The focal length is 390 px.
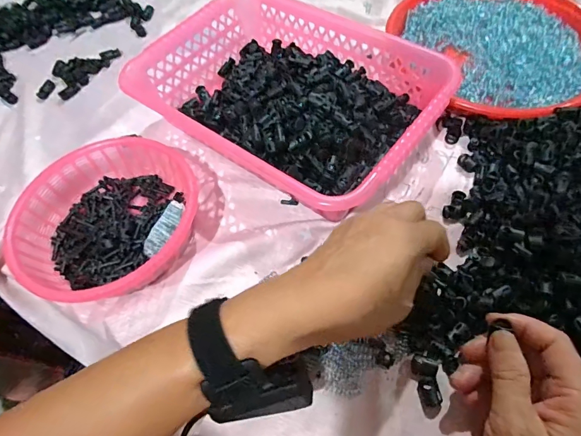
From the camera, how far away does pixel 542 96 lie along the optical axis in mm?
419

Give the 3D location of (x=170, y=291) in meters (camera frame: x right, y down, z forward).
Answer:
(-0.107, 0.067, 0.358)

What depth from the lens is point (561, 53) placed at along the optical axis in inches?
17.13

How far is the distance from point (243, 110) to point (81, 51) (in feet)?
1.023

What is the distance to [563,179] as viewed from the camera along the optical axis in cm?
33.5

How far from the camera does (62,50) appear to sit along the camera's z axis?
58.7cm

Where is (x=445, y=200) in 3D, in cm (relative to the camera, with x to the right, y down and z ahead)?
(15.4, -1.7, 38.4)

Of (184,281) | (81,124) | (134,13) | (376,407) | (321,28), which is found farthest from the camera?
(134,13)

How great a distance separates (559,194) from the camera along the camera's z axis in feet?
1.086

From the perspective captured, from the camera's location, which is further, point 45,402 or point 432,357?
point 432,357

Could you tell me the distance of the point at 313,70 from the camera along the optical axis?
1.430ft

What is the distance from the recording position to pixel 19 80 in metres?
0.557

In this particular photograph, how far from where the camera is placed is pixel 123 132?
0.470 m

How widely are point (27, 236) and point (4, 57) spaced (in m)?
0.360

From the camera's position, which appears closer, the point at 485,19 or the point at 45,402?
the point at 45,402

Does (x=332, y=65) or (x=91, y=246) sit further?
(x=332, y=65)

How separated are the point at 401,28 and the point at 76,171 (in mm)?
420

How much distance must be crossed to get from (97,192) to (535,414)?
1.421 ft

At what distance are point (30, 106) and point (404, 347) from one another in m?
0.545

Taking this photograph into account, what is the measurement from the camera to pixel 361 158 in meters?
0.368

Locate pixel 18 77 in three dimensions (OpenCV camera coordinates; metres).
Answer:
(-0.377, -0.196, 0.561)

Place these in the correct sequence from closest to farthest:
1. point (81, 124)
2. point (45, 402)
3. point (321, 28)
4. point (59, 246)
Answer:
point (45, 402)
point (59, 246)
point (321, 28)
point (81, 124)

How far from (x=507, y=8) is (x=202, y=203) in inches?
18.23
